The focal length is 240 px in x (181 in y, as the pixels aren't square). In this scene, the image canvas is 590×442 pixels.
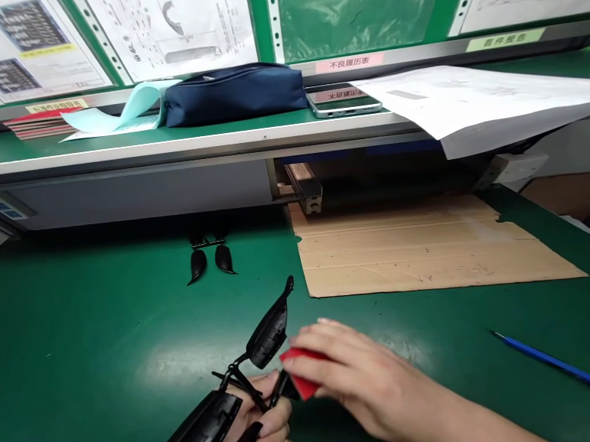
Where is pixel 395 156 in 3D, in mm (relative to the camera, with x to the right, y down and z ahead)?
(267, -233, 669)

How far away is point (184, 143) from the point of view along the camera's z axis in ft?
0.92

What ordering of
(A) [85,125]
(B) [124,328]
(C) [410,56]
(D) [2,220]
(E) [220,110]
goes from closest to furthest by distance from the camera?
(E) [220,110], (A) [85,125], (C) [410,56], (B) [124,328], (D) [2,220]

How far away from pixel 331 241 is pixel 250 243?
20.1 cm

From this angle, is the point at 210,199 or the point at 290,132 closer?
the point at 290,132

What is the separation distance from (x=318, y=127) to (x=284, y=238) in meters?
0.40

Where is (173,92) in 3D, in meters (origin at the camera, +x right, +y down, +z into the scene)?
(-0.149, -0.209, 0.258)

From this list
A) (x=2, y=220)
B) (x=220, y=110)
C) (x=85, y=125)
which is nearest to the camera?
(x=220, y=110)

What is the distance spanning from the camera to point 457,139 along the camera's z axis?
0.960ft

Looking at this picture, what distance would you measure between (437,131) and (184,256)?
0.59m

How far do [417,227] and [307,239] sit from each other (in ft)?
0.86

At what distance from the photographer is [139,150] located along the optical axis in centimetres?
27.9

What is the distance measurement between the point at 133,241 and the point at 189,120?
1.803ft

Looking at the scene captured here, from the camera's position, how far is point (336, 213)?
680 millimetres

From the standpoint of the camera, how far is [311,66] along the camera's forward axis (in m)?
0.36

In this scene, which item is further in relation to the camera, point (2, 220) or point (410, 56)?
point (2, 220)

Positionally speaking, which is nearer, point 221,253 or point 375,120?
point 375,120

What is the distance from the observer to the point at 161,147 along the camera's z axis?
28.1 centimetres

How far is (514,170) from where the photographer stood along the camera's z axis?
642mm

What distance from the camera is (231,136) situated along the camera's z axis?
0.928ft

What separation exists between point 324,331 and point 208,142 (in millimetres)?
318

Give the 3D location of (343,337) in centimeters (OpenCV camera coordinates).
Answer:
(4.7, 15.5, 27.4)

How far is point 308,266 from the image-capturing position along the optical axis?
55.4 centimetres
